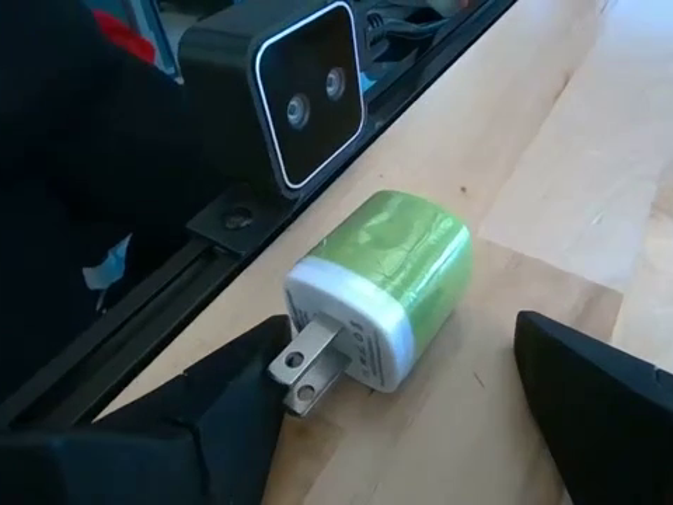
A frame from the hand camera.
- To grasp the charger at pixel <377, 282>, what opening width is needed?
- 2.8 cm
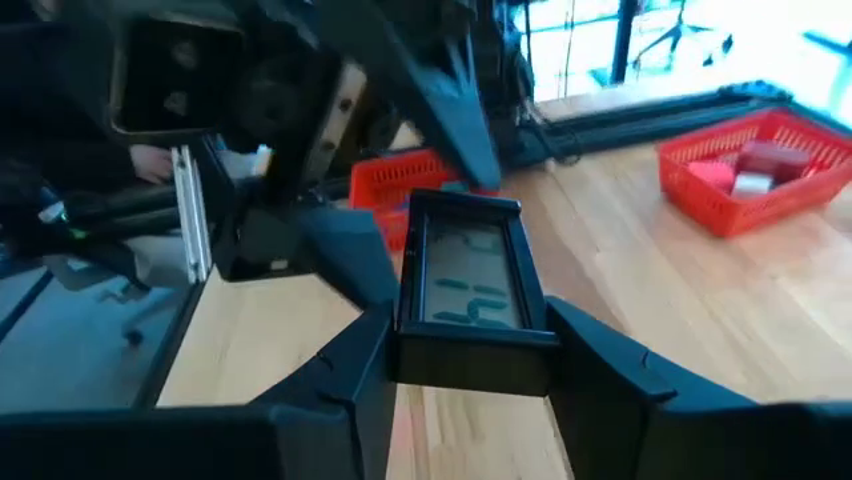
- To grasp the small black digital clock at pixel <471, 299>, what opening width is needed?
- 3.3 cm
